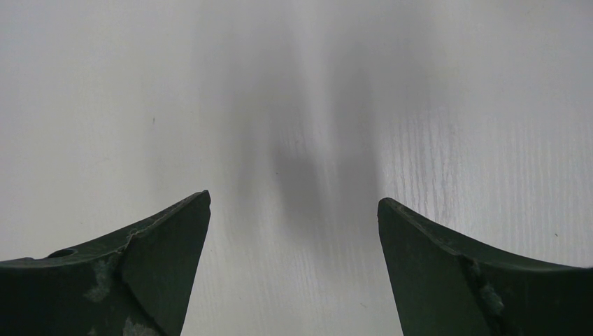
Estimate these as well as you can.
Could you work out the distance between the spot at pixel (189, 87) and the spot at pixel (410, 68)?
(A) 5.5 inches
(B) 2.9 inches
(A) 5.5 inches
What depth would a depth sensor at the camera report for the spot at pixel (410, 68)?
(A) 15.0 inches
(B) 3.2 inches
(C) 32.4 inches
(D) 7.0 inches
(D) 7.0 inches
What's the z-distance of the spot at pixel (69, 189) from the camera?
(A) 8.5 inches
(B) 17.4 inches
(A) 8.5 inches
